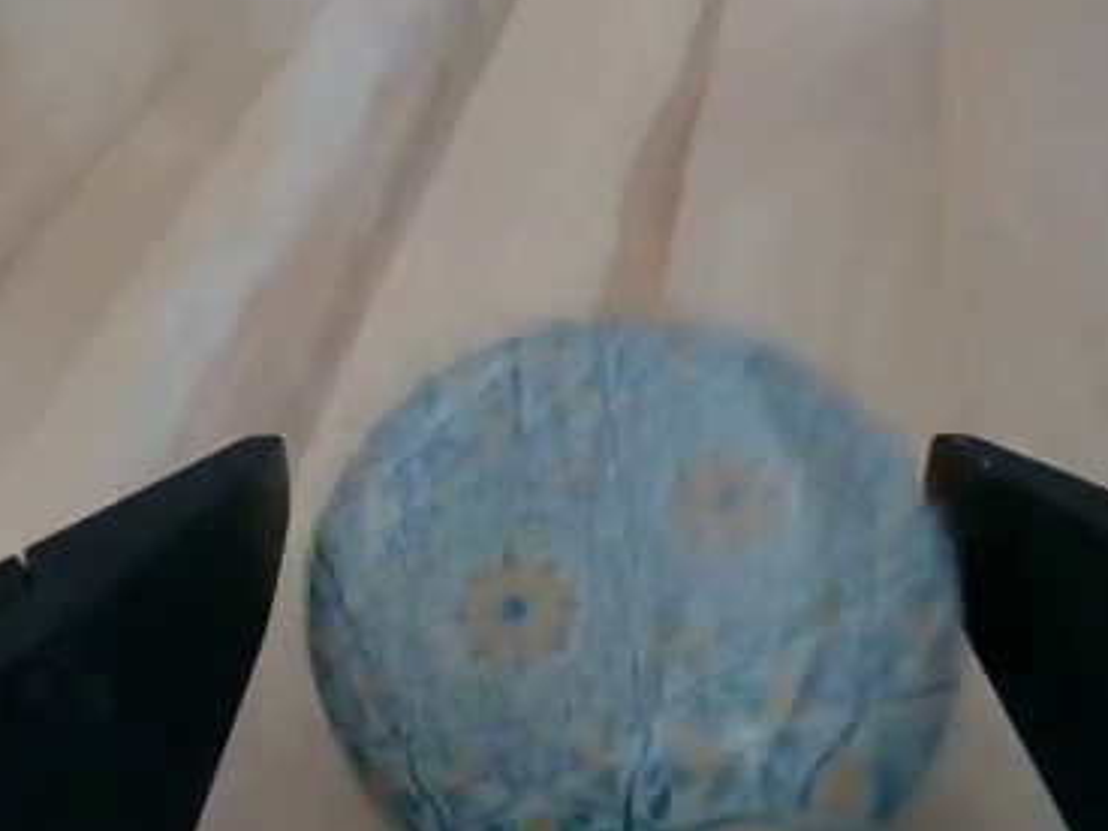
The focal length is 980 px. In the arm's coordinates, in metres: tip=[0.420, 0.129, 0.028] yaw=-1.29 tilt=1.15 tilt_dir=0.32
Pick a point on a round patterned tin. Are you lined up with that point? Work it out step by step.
Round patterned tin: pixel (639, 573)
Spot straight below the gripper: (602, 476)
Error right in the image ≈ 0.002 m
Error up in the image ≈ -0.020 m
Image right, in the arm's axes = (cos(yaw), sin(yaw)) = (cos(-1.29), sin(-1.29)) = (0.277, -0.961)
Image up, in the arm's axes = (-sin(yaw), cos(yaw)) = (0.961, 0.277)
Move = error right · image right + error up · image up = 0.002 · (0.277, -0.961) + (-0.020) · (0.961, 0.277) = (-0.019, -0.007) m
New position = tip + move = (0.420, 0.129) + (-0.019, -0.007) = (0.401, 0.122) m
Length of the move = √((-0.019)² + (-0.007)²) = 0.02025 m
Lined up (within 0.02 m)? 0.02025 ≥ 0.02, so no
